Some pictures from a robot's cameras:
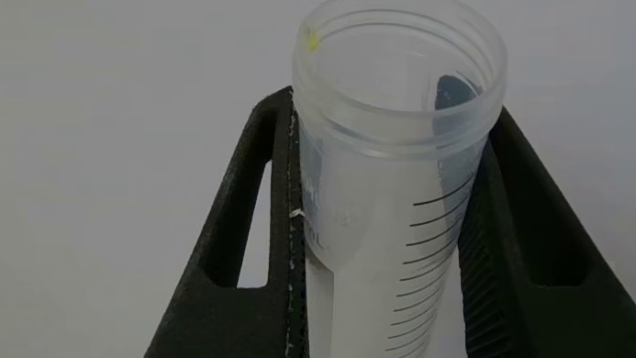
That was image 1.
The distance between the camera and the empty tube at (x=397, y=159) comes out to 131 mm.
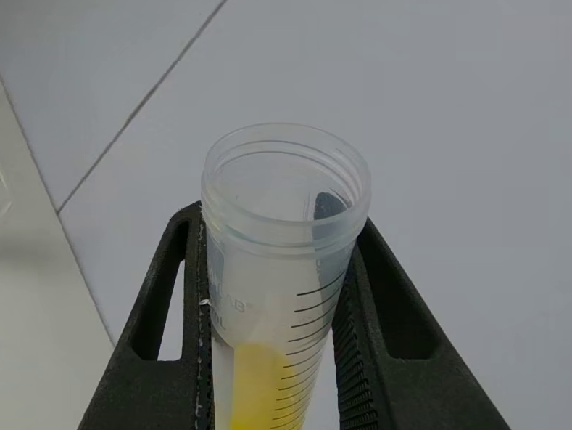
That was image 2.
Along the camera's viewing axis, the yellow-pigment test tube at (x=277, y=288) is 101 mm out.
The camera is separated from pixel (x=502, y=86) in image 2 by 311 mm.
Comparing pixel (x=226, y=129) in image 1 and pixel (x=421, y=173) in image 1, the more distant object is pixel (x=226, y=129) in image 1.
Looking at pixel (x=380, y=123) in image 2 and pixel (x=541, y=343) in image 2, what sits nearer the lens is pixel (x=541, y=343) in image 2.
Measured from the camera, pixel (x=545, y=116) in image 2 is 299 mm away.
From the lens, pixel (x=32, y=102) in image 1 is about 270 mm away.
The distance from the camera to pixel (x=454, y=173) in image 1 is 137 mm.
